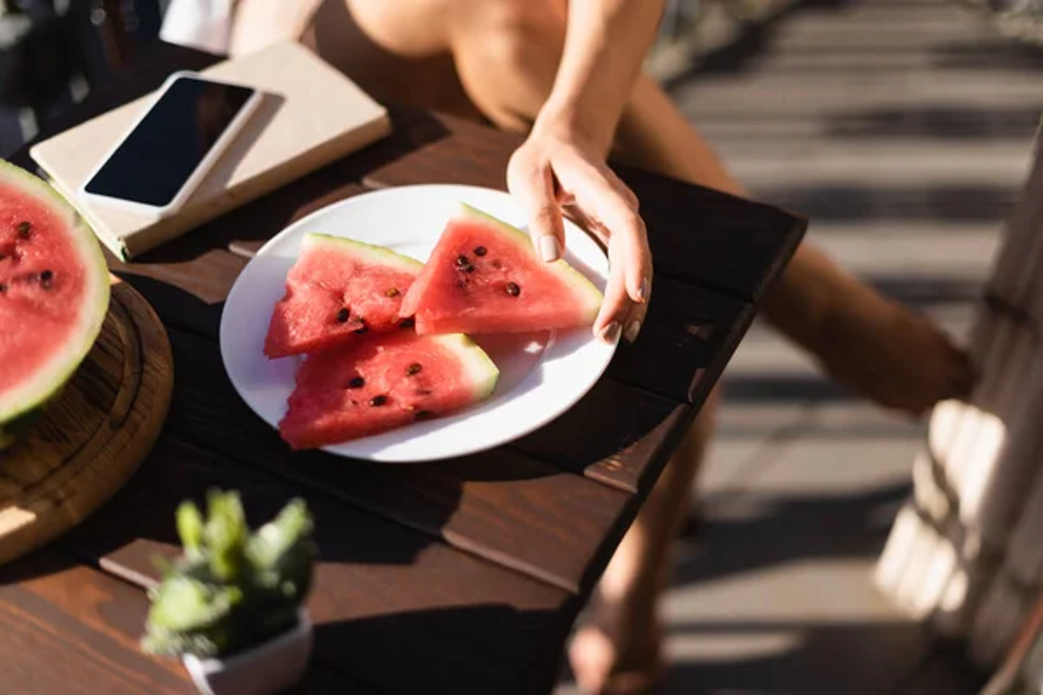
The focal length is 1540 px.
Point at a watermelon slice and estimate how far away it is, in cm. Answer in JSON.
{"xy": [385, 386], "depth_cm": 88.8}
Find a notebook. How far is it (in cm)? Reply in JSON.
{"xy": [249, 160], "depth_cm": 102.9}
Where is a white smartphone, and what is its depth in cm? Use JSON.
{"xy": [172, 145], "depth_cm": 102.6}
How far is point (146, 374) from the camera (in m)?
0.898
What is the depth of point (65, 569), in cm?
84.6
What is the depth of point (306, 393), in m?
0.883
